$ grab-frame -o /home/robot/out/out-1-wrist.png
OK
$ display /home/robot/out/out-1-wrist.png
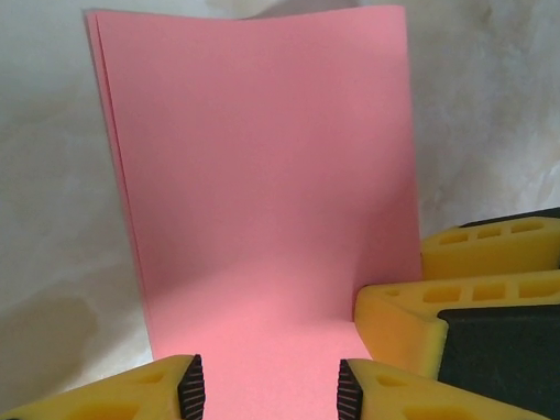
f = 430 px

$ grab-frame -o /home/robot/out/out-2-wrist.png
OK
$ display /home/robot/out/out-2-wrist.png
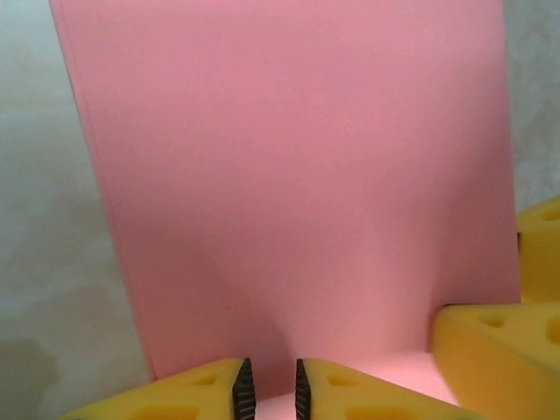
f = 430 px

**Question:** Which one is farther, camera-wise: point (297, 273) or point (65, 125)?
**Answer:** Point (297, 273).

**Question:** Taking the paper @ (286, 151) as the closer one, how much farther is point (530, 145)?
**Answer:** 5.9 centimetres.

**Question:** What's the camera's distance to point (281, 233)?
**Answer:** 9.4 centimetres.

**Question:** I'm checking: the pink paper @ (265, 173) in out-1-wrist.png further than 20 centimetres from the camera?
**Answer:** No.

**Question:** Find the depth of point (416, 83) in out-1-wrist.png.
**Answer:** 16.9 centimetres.

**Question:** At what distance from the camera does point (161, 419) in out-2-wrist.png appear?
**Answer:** 7.0 centimetres.

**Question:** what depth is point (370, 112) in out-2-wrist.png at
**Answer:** 10.4 centimetres.

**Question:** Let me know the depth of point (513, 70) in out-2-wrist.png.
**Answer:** 14.2 centimetres.

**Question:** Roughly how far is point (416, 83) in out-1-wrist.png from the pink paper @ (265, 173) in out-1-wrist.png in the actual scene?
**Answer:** 8.1 centimetres.

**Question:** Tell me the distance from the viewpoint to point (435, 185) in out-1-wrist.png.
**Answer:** 18.3 centimetres.

